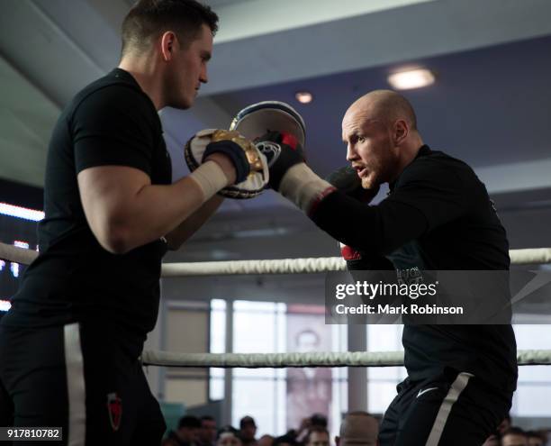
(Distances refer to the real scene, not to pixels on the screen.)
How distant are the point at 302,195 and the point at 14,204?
2.48 meters

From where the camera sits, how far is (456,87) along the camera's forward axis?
4648 millimetres

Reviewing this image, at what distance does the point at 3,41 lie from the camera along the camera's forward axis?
171 inches

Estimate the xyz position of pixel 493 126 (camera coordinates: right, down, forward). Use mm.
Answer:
(1573, -694, 5301)

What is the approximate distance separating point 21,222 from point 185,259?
223 inches

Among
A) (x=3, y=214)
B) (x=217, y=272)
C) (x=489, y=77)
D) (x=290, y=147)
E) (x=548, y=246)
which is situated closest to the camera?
(x=290, y=147)

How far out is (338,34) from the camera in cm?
355

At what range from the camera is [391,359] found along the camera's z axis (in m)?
2.10

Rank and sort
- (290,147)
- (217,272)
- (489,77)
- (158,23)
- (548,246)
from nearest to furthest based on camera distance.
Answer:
(158,23) → (290,147) → (217,272) → (489,77) → (548,246)

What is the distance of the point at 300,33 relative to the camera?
11.7 ft

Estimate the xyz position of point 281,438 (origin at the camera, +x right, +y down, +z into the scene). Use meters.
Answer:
(0.04, 1.30, 4.45)

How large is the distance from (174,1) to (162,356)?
1.35 meters

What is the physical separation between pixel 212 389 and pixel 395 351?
11462 millimetres

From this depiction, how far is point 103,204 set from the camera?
1.07 meters

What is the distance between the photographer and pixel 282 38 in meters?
3.62

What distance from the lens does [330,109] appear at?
5027 millimetres

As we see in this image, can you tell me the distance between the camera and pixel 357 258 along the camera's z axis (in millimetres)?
1731

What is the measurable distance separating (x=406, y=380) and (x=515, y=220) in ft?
19.5

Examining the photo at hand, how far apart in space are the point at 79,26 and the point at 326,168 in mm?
2931

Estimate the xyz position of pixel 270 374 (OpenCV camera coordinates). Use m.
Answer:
(-0.10, 2.96, 14.39)

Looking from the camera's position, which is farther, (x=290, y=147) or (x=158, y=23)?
(x=290, y=147)

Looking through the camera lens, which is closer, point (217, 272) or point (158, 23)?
point (158, 23)
